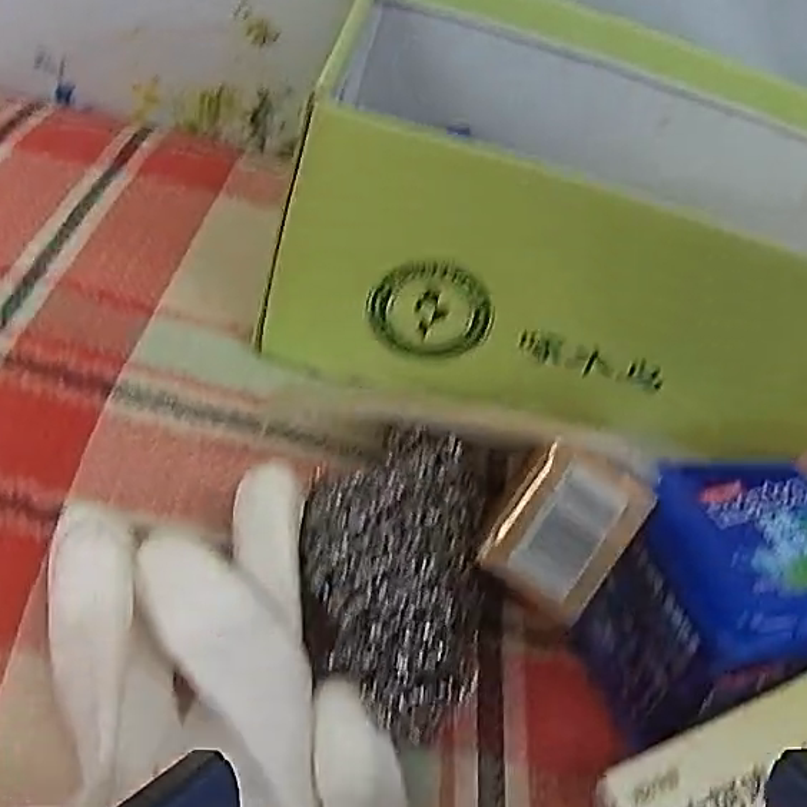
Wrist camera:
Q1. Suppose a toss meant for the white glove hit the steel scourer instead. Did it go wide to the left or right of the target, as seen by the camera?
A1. Right

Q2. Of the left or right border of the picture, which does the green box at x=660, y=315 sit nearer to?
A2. Right

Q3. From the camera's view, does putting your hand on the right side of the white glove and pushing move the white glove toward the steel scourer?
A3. No

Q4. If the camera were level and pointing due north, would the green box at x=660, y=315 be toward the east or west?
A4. East

